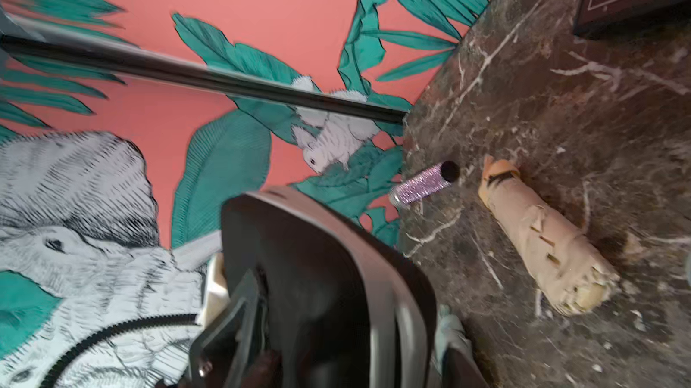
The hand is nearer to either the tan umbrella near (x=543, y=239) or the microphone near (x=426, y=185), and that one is the tan umbrella.
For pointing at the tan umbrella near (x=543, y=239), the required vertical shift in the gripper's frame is down.
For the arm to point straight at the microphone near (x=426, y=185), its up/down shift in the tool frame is 138 mm down.
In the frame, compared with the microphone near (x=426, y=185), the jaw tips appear lower.
